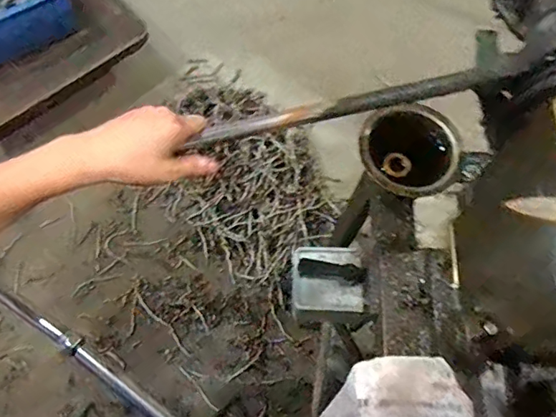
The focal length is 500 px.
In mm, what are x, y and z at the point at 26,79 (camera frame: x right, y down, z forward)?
(-663, -341, 1294)

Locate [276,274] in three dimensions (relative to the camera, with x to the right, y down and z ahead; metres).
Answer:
(-0.005, 0.176, 1.329)

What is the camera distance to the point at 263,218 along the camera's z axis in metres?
1.34

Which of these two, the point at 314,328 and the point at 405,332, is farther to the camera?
the point at 314,328

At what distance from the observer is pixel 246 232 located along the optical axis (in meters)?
1.35

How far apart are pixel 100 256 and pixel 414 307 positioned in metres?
0.97

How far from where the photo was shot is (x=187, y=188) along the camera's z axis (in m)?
1.42

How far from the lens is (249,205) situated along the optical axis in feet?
4.43

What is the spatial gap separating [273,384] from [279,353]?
0.251 ft

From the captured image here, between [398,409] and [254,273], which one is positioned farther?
[254,273]

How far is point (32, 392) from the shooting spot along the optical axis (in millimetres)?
1220

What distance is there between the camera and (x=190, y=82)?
5.336 feet

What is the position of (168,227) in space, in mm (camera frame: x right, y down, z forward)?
(-306, 53, 1388)

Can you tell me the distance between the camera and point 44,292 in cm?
132.9

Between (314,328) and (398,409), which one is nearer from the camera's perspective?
(398,409)

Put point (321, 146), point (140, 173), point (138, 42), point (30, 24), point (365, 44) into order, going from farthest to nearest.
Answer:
1. point (365, 44)
2. point (321, 146)
3. point (138, 42)
4. point (30, 24)
5. point (140, 173)

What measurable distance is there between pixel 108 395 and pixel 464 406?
0.93 m

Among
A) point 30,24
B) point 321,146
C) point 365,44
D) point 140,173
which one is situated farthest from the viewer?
point 365,44

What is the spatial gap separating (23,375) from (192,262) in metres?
0.51

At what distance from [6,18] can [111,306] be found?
773 millimetres

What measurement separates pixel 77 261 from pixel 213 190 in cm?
42.2

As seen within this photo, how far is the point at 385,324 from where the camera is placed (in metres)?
0.63

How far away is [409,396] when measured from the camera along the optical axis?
1.858 ft
